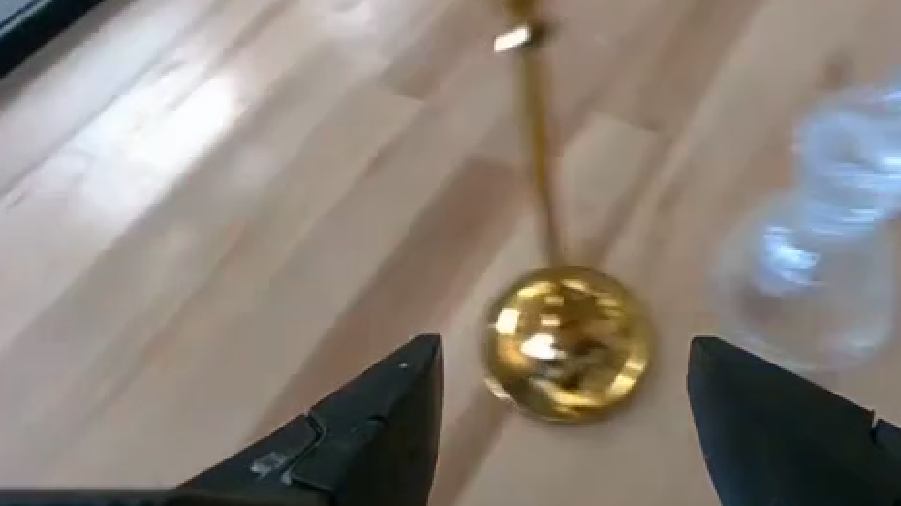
Q1. If the gripper were to line up with the gold holder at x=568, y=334, would it shift left or right?
A1. Right.

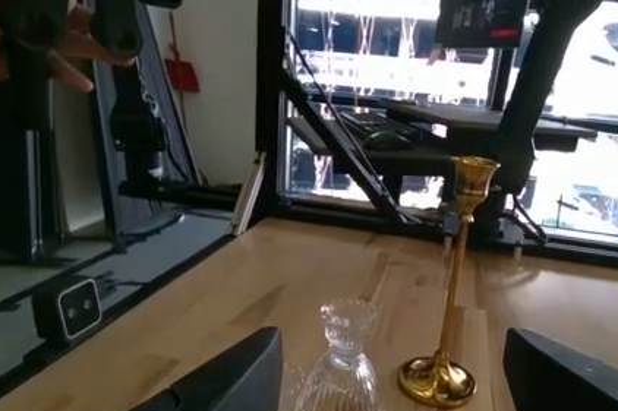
Q2. If the gripper were to line up with the gold holder at x=434, y=381, would it shift left or right?
A2. Right.

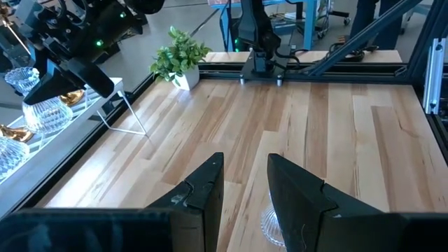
Q3. If the gripper were to line up with the gold holder at x=19, y=134, would it shift left or right?
A3. Left.

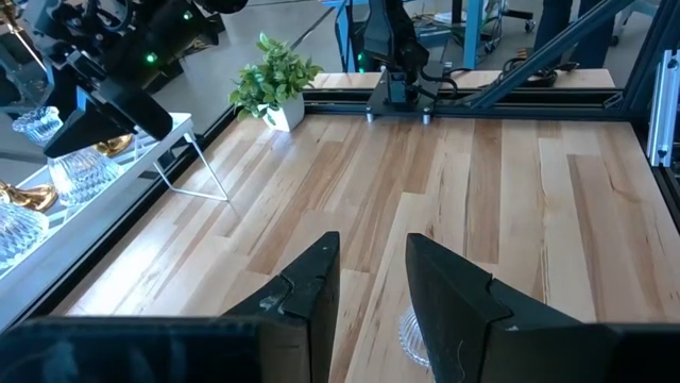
Q4. If the gripper were to line up with the gold holder at x=36, y=198, would it shift left or right?
A4. Left.

